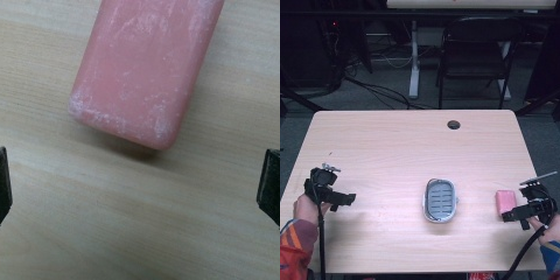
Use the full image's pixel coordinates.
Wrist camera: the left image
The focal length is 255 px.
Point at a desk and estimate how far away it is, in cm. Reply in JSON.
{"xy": [40, 204], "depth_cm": 15.2}
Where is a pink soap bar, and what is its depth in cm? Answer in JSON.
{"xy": [146, 65], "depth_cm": 10.8}
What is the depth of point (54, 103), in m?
0.149
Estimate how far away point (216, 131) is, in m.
0.133
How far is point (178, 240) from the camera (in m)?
0.138
